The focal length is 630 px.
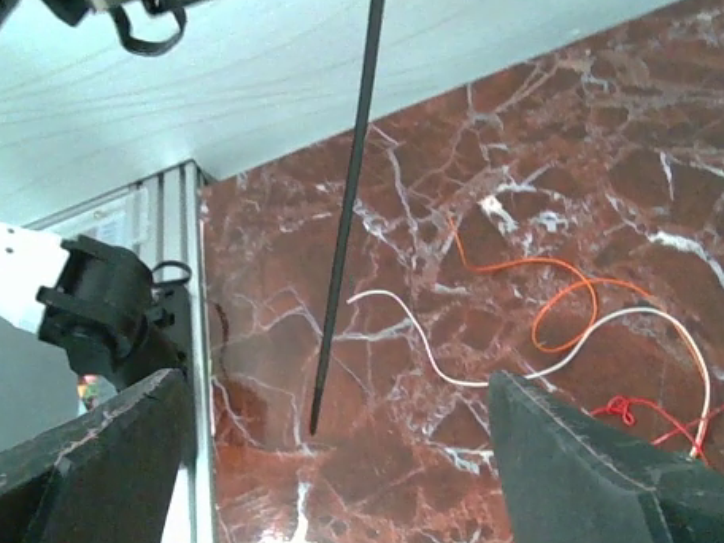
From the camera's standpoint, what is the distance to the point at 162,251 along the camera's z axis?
0.672 m

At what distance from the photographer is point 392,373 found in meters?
0.492

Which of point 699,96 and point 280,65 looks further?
point 280,65

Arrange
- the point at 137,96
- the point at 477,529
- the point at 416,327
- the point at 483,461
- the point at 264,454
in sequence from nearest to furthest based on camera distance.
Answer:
the point at 477,529 → the point at 483,461 → the point at 264,454 → the point at 416,327 → the point at 137,96

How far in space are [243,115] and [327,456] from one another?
438 millimetres

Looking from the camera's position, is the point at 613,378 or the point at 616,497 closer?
the point at 616,497

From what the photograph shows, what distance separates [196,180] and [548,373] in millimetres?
476

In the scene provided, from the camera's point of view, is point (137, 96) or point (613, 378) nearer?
point (613, 378)

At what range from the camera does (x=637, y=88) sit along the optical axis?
0.614 m

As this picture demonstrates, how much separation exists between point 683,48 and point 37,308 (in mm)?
628

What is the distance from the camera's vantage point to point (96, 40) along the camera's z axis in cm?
64.0

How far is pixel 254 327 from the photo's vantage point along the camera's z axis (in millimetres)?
567

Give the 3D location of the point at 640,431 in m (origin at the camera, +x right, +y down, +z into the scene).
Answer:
(0.183, 0.105, 0.409)

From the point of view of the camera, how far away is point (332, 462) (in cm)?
45.9

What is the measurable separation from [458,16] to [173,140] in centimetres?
35.4

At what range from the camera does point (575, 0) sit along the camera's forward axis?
28.31 inches

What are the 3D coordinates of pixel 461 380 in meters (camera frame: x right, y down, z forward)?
(0.075, 0.083, 0.471)

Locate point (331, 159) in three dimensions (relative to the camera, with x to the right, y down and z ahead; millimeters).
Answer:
(-34, -122, 688)

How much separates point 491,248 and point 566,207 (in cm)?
7.4

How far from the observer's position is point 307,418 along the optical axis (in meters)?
0.490

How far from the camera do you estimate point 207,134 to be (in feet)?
2.442

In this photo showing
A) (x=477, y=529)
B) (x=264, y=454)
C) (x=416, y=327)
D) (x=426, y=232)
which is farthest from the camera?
(x=426, y=232)

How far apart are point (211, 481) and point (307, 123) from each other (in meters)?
0.447
